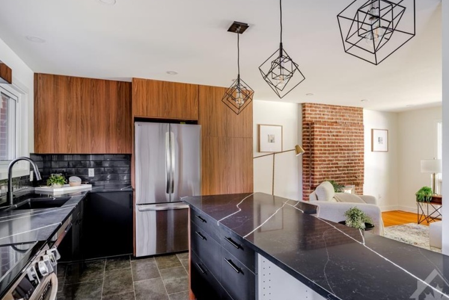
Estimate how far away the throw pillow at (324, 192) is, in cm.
407.0
